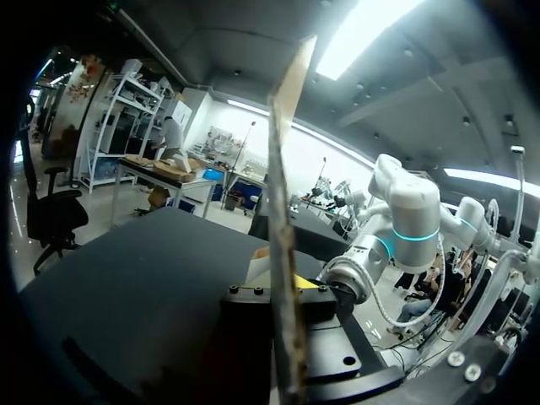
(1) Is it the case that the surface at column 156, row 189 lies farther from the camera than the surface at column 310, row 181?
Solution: no
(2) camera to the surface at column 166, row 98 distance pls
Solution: 2.55 m
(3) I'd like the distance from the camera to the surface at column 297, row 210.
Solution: 1.90 m
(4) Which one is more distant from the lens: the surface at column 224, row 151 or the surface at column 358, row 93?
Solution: the surface at column 224, row 151
